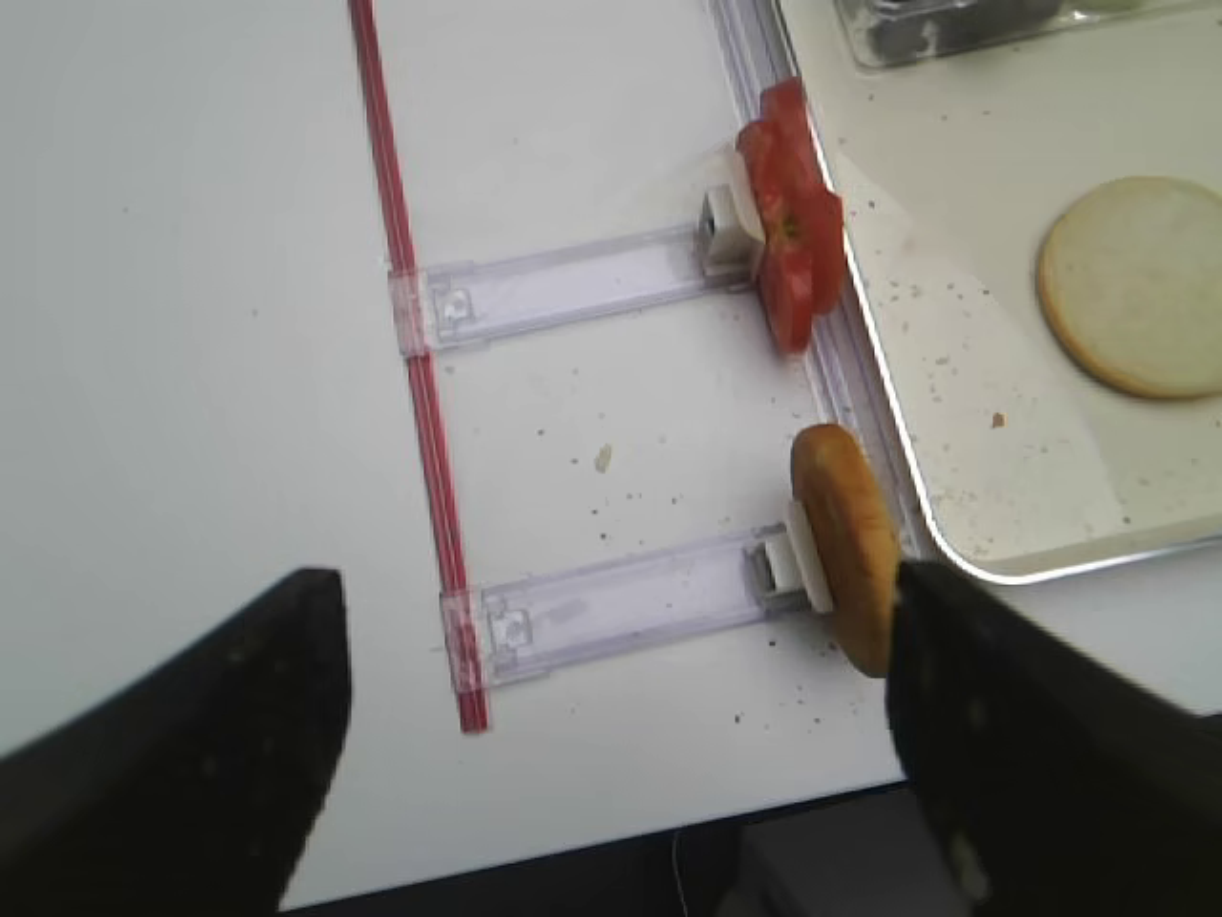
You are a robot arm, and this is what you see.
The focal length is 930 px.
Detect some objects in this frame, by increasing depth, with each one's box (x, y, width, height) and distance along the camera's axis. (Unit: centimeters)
1. red toy tomato slice: [737, 78, 109, 275]; 34.7 cm
2. red plastic strip: [349, 0, 140, 734]; 36.3 cm
3. beige round disc: [1037, 178, 185, 219]; 38.3 cm
4. beige tray: [779, 0, 443, 583]; 41.1 cm

